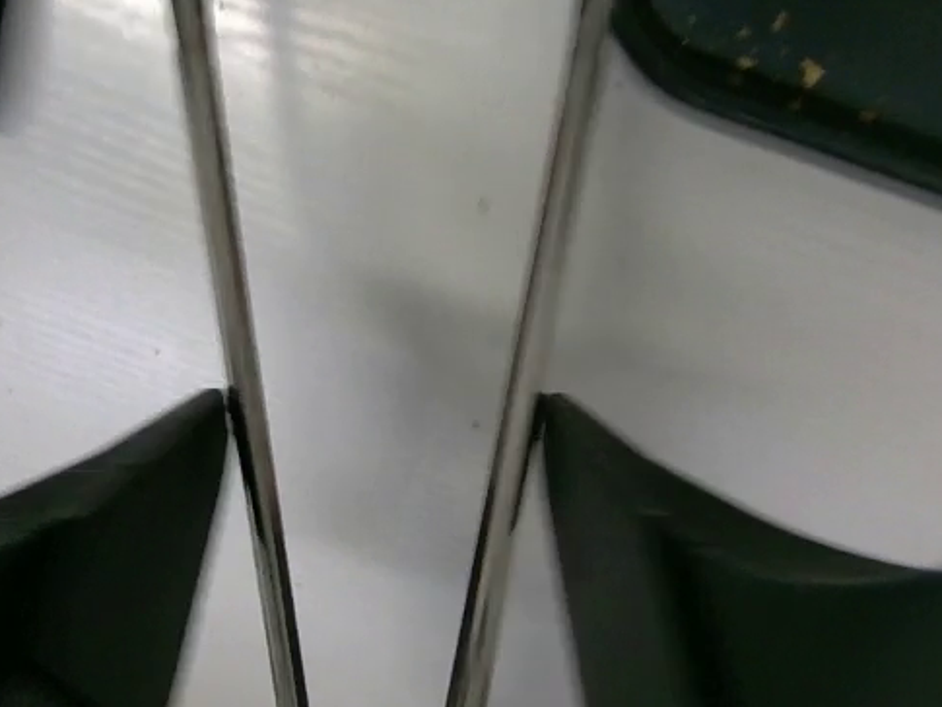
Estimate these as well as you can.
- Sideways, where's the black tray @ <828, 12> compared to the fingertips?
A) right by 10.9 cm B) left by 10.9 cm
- A)
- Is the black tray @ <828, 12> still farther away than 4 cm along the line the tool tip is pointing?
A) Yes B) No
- A)
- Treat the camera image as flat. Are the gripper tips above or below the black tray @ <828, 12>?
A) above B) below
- B)
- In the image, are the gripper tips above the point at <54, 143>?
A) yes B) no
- B)
